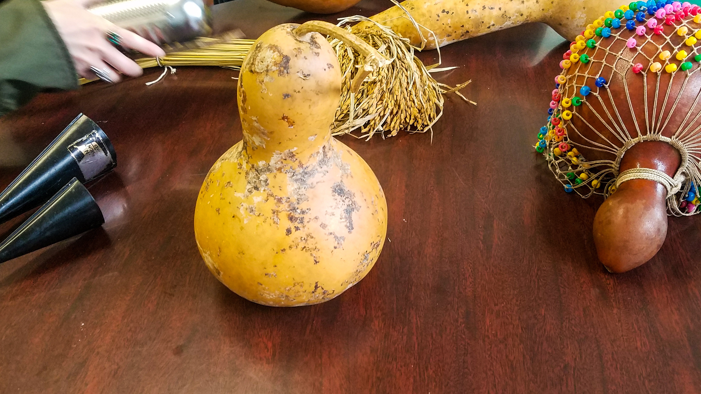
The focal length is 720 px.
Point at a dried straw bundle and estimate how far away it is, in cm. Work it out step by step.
Location: (388, 86)
Opposite edges: (330, 40), (430, 126)
Apparent size = √((430 - 330)² + (126 - 40)²) = 132 px
Physical size ≈ 17.0 cm
Distance = focal length × physical size / apparent size = 720 × 17.0 / 132 = 92.7 cm
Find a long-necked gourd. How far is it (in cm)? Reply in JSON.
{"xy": [540, 2], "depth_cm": 105.7}
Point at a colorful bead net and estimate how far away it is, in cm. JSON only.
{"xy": [654, 102], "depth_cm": 76.1}
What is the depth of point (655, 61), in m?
0.769
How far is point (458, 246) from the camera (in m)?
0.757
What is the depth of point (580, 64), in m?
0.818
